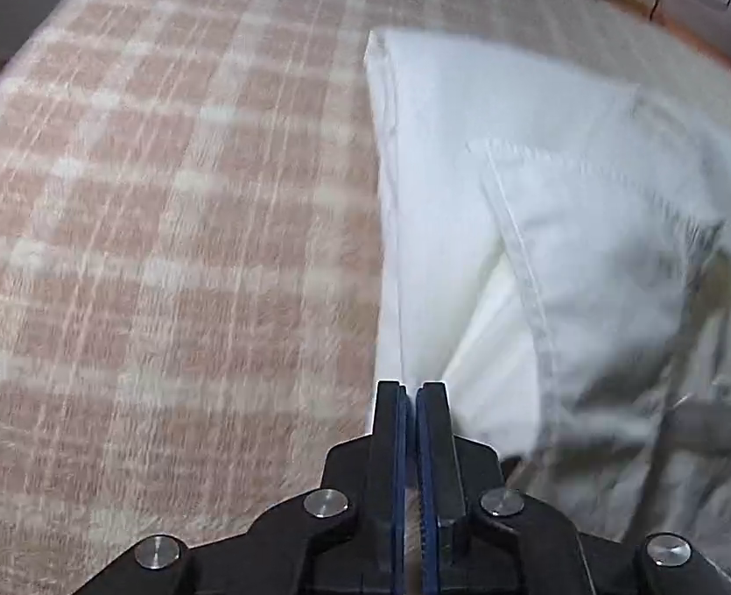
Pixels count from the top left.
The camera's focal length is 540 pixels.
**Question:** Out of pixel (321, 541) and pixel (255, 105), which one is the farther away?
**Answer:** Seen from the camera, of pixel (321, 541) and pixel (255, 105) the further one is pixel (255, 105).

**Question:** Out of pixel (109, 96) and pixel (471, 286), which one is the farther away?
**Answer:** Seen from the camera, of pixel (109, 96) and pixel (471, 286) the further one is pixel (109, 96).

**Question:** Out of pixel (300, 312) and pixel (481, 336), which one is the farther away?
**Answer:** Seen from the camera, of pixel (300, 312) and pixel (481, 336) the further one is pixel (300, 312).

